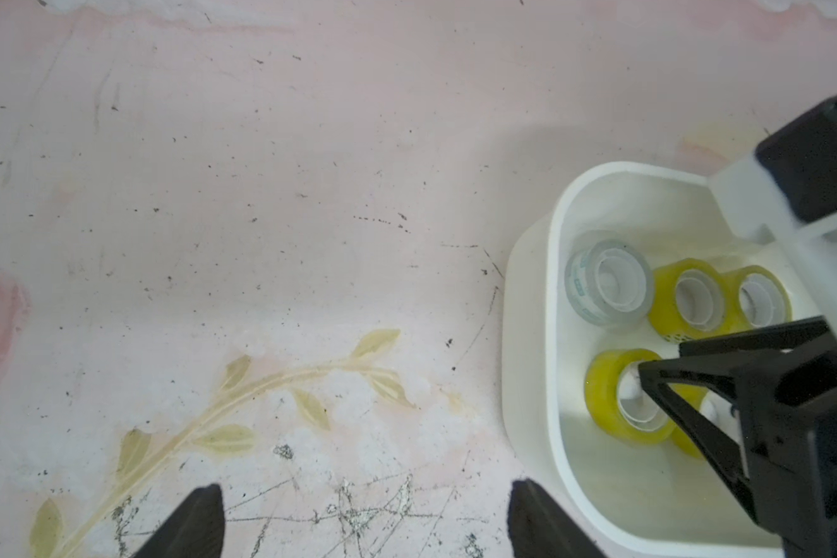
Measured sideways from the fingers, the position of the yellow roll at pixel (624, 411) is 15 centimetres right.
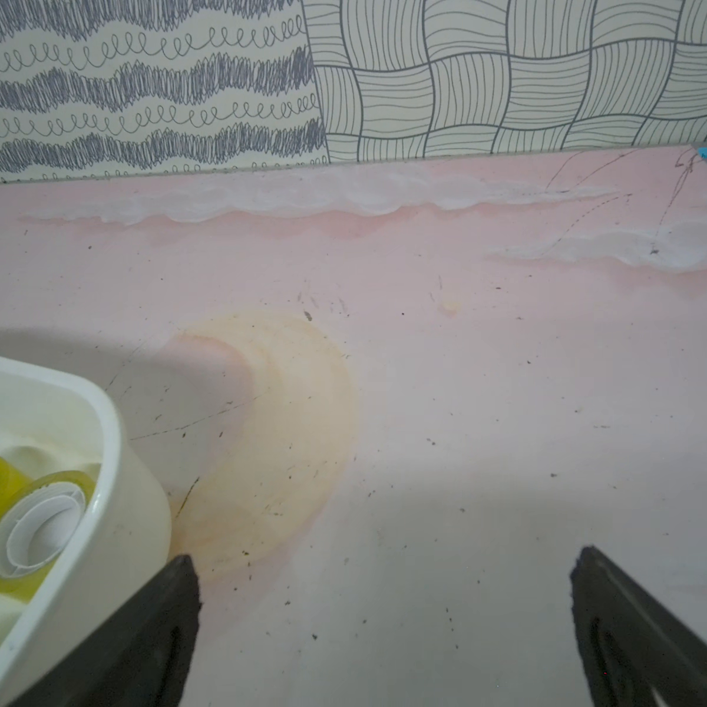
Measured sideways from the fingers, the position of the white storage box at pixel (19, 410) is 17 centimetres left.
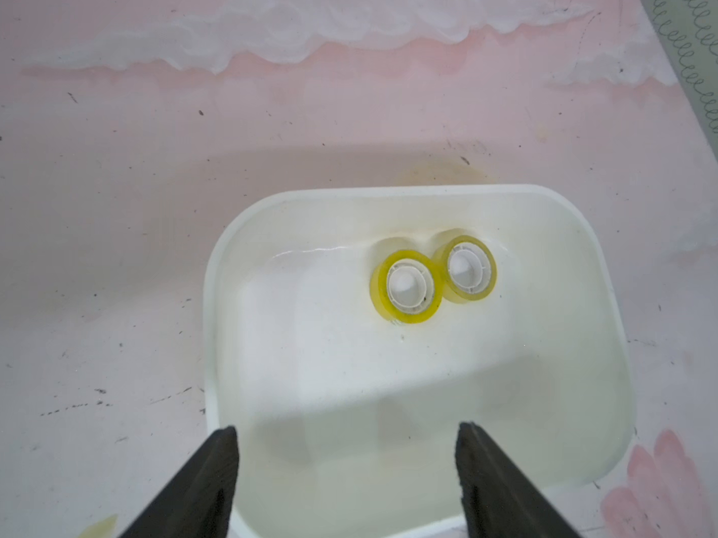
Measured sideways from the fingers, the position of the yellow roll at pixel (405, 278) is 4 centimetres right.
